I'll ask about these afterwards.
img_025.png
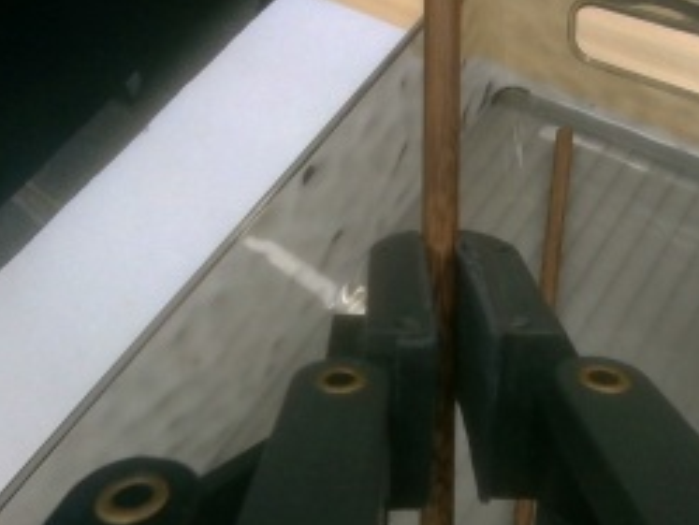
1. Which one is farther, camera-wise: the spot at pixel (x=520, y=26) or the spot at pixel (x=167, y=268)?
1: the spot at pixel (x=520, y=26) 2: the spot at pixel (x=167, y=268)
2: the spot at pixel (x=167, y=268)
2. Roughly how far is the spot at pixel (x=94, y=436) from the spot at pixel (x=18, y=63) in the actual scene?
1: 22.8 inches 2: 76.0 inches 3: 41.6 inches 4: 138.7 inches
3: 41.6 inches
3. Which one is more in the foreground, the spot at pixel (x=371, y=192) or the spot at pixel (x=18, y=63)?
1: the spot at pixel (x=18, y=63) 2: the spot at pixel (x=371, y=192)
2: the spot at pixel (x=371, y=192)
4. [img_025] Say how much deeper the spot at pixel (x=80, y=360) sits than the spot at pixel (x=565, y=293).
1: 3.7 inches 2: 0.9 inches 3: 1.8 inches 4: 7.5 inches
3: 1.8 inches
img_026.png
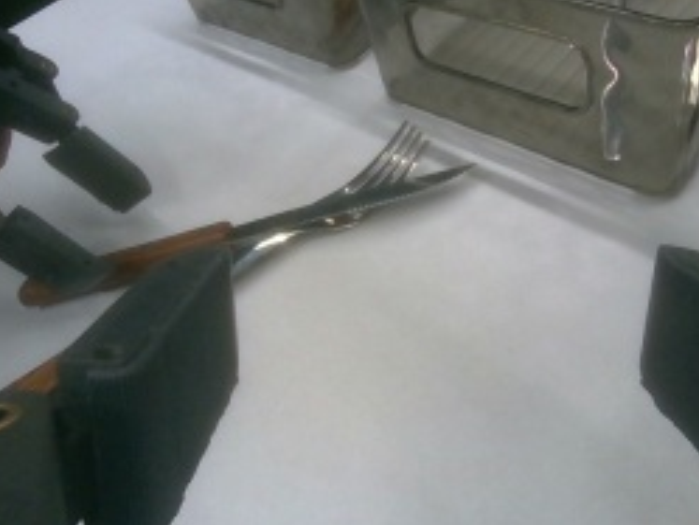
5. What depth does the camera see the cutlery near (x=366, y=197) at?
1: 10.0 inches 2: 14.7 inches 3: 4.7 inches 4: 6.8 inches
1: 10.0 inches
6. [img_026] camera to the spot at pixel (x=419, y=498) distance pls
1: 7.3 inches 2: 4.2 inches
1: 7.3 inches
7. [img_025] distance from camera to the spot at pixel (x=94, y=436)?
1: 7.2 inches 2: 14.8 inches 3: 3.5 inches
1: 7.2 inches
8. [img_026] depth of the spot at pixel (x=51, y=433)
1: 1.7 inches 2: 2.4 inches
2: 2.4 inches
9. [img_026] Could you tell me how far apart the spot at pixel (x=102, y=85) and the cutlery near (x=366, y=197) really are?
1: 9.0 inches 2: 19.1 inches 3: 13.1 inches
1: 9.0 inches
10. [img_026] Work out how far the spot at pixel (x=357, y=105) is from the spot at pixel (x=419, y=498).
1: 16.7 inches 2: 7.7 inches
2: 7.7 inches
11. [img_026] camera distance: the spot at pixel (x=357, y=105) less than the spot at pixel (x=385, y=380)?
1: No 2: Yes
1: No
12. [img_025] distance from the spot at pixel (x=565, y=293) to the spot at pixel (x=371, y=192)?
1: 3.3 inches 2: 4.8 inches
1: 3.3 inches
